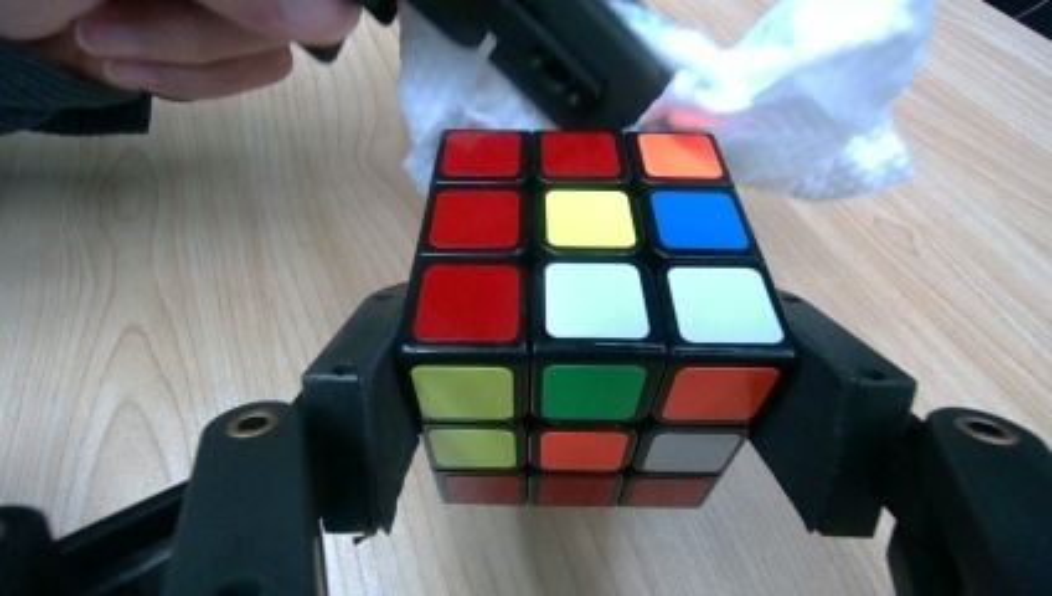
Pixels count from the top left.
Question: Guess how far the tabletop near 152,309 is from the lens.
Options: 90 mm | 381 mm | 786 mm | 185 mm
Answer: 185 mm

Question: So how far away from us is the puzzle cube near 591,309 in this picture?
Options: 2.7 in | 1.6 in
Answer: 2.7 in

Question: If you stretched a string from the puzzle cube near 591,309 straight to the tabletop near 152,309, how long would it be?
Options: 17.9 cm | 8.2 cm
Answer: 17.9 cm

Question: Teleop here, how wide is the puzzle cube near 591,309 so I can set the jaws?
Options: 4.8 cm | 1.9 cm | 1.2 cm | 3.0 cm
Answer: 4.8 cm

